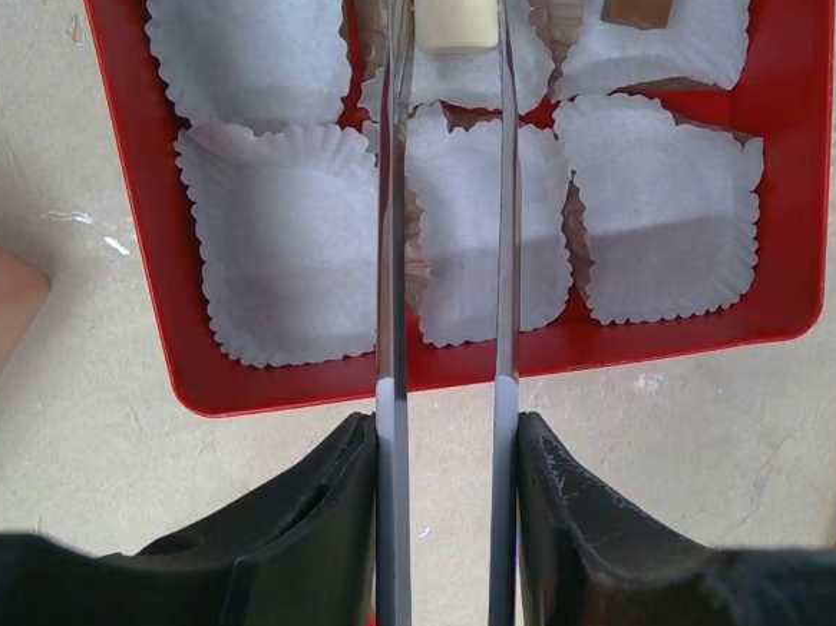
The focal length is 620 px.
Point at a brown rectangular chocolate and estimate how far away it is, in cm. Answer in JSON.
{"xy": [648, 13], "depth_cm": 20.7}
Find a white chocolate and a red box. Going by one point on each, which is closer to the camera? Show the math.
White chocolate: pixel (458, 17), depth ≈ 16.0 cm
Red box: pixel (775, 108), depth ≈ 20.1 cm
Depths: 16.0 < 20.1
Closer: white chocolate
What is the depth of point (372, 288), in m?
0.228
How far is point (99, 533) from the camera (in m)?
0.254
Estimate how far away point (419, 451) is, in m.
0.258
